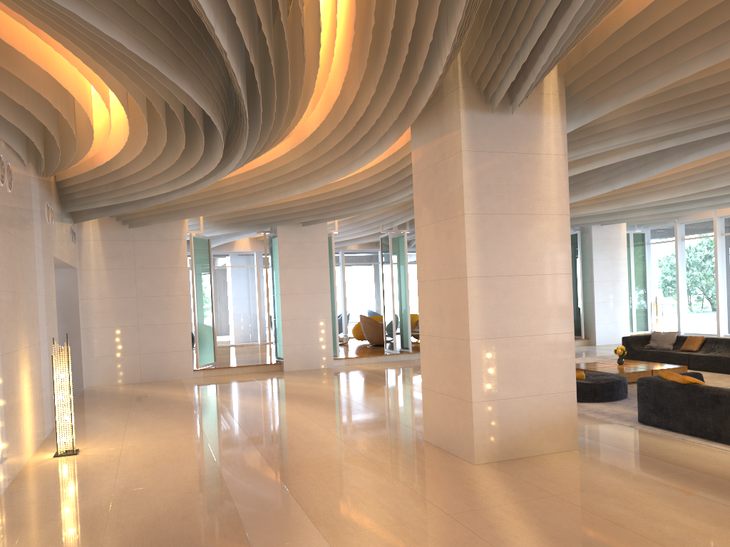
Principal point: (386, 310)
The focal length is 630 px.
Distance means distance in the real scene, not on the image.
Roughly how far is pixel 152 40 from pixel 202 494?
3.81 metres

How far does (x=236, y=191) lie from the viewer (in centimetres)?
1160

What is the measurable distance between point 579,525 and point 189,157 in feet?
22.3

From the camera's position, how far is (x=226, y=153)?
848cm

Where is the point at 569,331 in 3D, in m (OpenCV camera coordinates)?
(1.94, 0.23, 6.69)

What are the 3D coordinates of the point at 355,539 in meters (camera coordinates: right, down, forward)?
(-0.22, 1.64, 4.50)

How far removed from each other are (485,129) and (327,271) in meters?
9.68

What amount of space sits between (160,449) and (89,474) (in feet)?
3.51

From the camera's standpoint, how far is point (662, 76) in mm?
5707

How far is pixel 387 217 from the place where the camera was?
1613cm

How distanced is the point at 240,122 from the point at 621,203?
10048 mm

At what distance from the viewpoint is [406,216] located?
1523 centimetres

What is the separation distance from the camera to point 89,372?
1404 cm

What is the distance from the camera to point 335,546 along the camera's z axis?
439cm

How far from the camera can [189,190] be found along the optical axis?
399 inches

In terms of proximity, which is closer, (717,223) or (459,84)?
(459,84)

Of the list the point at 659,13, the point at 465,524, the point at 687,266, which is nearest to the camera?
the point at 465,524

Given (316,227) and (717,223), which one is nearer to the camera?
(316,227)

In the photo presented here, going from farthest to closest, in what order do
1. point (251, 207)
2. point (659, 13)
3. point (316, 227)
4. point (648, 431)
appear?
1. point (316, 227)
2. point (251, 207)
3. point (648, 431)
4. point (659, 13)

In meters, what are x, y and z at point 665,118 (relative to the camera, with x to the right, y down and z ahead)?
(3.20, -2.20, 7.27)

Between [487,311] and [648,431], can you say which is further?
[648,431]

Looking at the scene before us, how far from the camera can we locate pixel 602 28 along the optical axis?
566 centimetres

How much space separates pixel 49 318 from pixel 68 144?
2565mm
